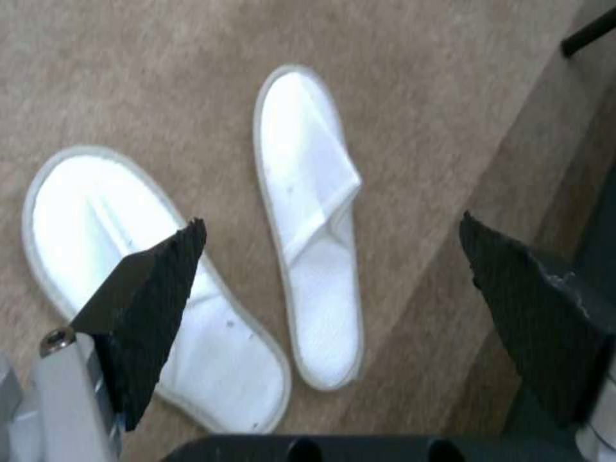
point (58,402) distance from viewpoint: 0.057 m
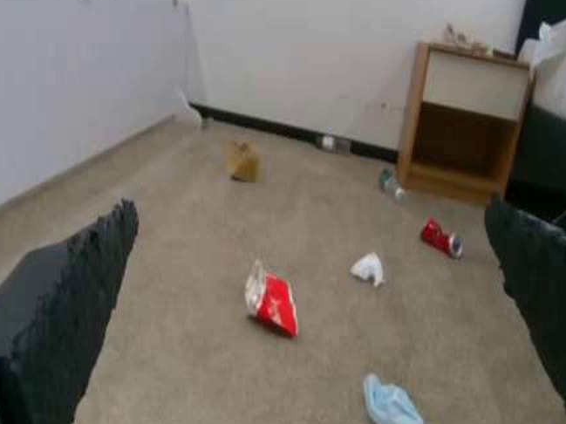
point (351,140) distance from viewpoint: 2.040 m
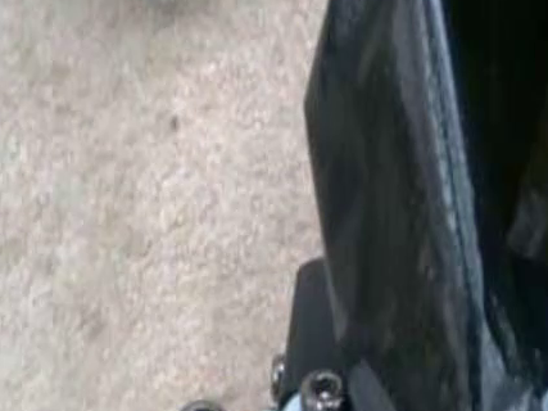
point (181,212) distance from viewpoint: 0.364 m
